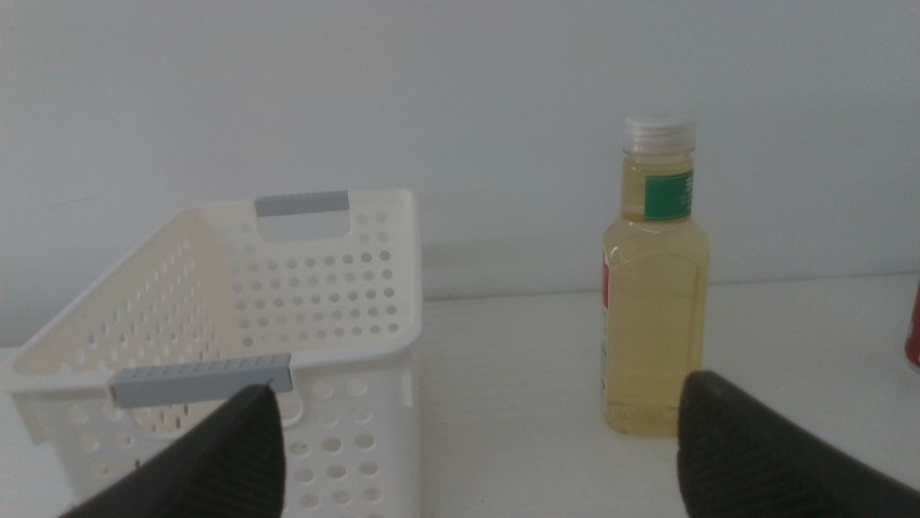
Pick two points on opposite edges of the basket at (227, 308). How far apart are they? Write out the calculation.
Physical size ~ 18.5 cm
Edge pixels: (16, 353), (414, 353)
Size in pixels = 414 - 16 = 398 px
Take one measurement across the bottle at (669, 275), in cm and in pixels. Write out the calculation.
Physical size ~ 5.7 cm
Edge pixels: (604, 274), (706, 277)
Size in pixels = sqrt((706 - 604)**2 + (277 - 274)**2) = 102 px
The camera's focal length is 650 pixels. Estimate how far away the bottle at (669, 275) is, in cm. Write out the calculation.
Distance = focal length * physical size / size in pixels = 650 * 5.7 / 102 = 36.3 cm
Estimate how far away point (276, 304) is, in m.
0.52
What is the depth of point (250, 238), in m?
0.50
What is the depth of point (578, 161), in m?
0.60
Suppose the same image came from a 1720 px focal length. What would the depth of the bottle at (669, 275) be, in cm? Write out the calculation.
Distance = focal length * physical size / size in pixels = 1720 * 5.7 / 102 = 96.1 cm
